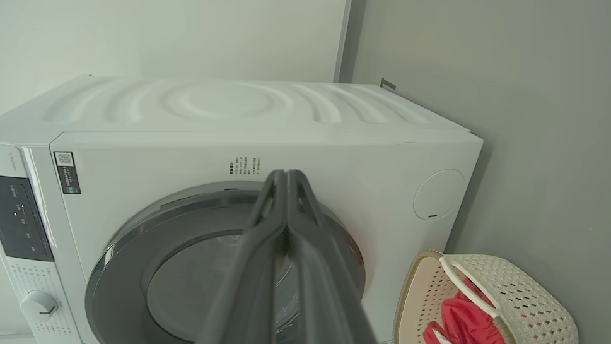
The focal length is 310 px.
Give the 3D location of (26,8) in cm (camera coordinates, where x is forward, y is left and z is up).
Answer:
(64.8, 68.3, 39.9)

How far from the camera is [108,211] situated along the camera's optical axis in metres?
0.365

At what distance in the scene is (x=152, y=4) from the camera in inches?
28.65

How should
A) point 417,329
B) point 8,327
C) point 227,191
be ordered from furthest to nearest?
point 8,327, point 417,329, point 227,191

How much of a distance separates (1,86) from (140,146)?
74.6cm

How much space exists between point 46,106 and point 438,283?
675 millimetres

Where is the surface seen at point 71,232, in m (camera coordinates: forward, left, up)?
(0.368, 0.298, -0.079)

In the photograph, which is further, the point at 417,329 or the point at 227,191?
the point at 417,329

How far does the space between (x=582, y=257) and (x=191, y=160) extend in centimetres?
48.7

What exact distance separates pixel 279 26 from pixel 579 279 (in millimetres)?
809

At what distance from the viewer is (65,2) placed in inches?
26.29

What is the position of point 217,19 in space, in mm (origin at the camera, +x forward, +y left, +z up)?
(796, 237, 416)

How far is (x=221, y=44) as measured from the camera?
0.823m

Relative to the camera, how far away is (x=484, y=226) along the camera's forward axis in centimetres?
53.0

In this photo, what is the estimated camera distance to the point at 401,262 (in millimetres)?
587

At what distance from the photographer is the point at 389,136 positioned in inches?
17.64

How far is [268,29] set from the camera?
0.843 m

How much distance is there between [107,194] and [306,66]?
2.313 feet

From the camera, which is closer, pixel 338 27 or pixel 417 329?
pixel 417 329

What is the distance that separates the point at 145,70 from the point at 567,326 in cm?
97.6

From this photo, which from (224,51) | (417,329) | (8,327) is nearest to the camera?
(417,329)

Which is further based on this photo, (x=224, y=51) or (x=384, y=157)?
(x=224, y=51)

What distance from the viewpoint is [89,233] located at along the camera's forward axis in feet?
1.228
